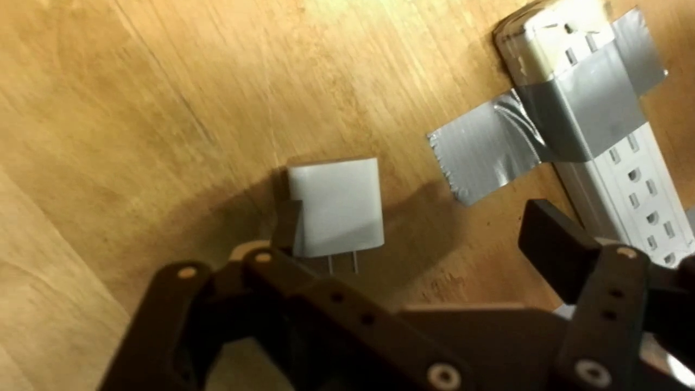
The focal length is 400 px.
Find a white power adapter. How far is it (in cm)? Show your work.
Pixel: (339, 206)
Edges: (331, 162), (339, 253)
Size in pixels = √((339 - 331)² + (253 - 162)²) = 91 px
Actual size ≈ 4.4 cm
Distance = focal length × actual size / size in pixels = 400 × 4.4 / 91 = 19.3 cm
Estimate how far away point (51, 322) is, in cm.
19.0
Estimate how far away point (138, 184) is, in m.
0.19
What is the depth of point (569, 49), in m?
0.19
